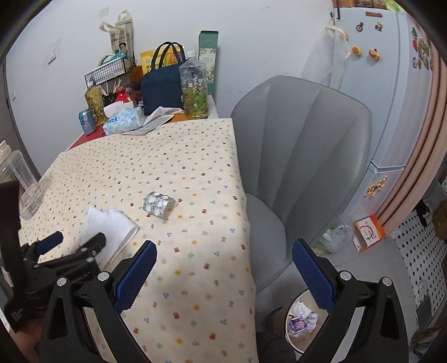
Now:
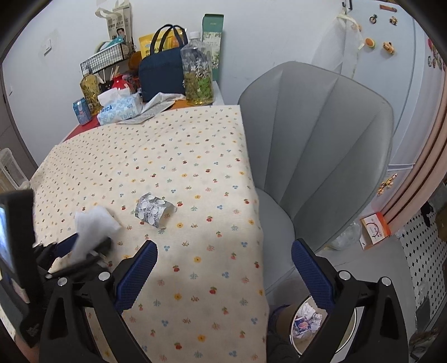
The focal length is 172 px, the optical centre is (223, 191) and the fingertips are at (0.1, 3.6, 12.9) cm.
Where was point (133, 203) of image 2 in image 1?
[140, 201]
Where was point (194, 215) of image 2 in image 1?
[192, 208]
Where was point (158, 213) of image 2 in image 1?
[162, 205]
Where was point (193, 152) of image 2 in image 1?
[191, 159]
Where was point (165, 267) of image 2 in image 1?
[167, 249]
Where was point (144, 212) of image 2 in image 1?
[151, 205]
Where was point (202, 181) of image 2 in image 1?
[198, 182]
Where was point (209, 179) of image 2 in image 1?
[204, 181]
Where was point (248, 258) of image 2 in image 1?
[236, 241]
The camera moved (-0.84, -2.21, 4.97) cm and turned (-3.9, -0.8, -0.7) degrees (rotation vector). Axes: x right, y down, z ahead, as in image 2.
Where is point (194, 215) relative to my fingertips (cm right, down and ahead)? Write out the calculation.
Same point in image 1: (192, 208)
Lens distortion: small
Corrected for the turn = (192, 208) rotated by (3.9, 0.8, 0.7) degrees = (194, 196)
Shift in y = 196 - 215 = -19 px
Pixels from centre = 196 - 191 = 5 px
Depth = (focal length · move down - pixels from centre · move ahead) / shift = (172 · (-2.21) - 5 · 4.97) / (-19) = (-380.12 - 24.85) / (-19) = -404.97 / (-19) = 21.3 cm
Right of the camera = (x - centre x) · depth / focal length = (194 - 223) · 21.3 / 172 = -3.6 cm
Down from the camera = (y - centre y) · depth / focal length = (215 - 191) · 21.3 / 172 = 3.0 cm
Offset = (right, down, depth) - fingertips = (-3.6, 3.0, 21.3) - (0.1, 3.6, 12.9) = (-3.7, -0.6, 8.4) cm
If I closed now, would that point be between the fingertips? no
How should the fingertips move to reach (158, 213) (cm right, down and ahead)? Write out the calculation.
Same point in image 1: (162, 205)
Lens distortion: small
Corrected for the turn = (162, 205) rotated by (3.9, 0.8, 0.7) degrees = (165, 192)
Shift in y = 192 - 213 = -21 px
Pixels from centre = 192 - 191 = 1 px
Depth = (focal length · move down - pixels from centre · move ahead) / shift = (172 · (-2.21) - 1 · 4.97) / (-21) = (-380.12 - 4.97) / (-21) = -385.09 / (-21) = 18.3 cm
Right of the camera ≈ -7.3 cm
Down from the camera ≈ 2.4 cm
Offset = (right, down, depth) - fingertips = (-7.3, 2.4, 18.3) - (0.1, 3.6, 12.9) = (-7.4, -1.2, 5.4) cm
If I closed now, would that point be between the fingertips? no
